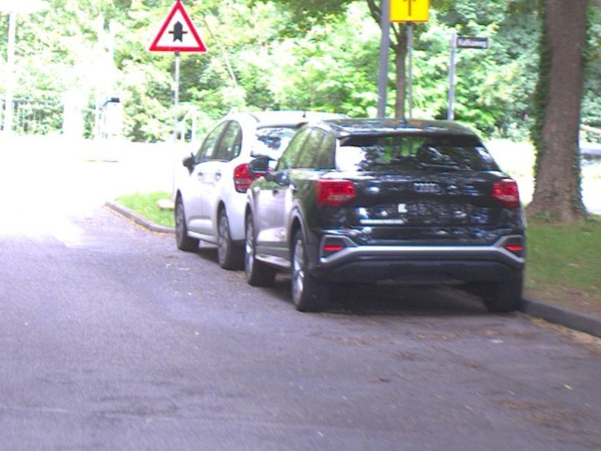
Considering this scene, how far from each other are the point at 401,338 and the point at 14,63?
180ft

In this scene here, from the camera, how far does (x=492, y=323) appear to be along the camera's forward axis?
1940 centimetres

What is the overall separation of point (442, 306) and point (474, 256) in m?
1.68

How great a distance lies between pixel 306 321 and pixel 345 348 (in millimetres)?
2291

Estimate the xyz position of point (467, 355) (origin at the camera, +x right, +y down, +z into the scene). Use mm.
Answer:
(1103, 859, 16864)

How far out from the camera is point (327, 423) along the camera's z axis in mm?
13044

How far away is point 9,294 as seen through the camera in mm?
21324

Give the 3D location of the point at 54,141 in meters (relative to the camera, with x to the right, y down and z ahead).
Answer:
(-5.66, -1.92, 58.16)

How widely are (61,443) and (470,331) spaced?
7196 millimetres

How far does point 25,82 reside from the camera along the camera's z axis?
61.7 metres

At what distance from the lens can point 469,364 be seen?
639 inches

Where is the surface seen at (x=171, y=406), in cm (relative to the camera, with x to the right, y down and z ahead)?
(-71, 98, 1379)

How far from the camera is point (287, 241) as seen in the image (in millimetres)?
21635

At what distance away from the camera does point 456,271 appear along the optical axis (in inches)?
764

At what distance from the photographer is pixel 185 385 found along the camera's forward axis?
14.8 m

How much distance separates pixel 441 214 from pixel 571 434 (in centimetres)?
689

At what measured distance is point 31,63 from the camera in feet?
248
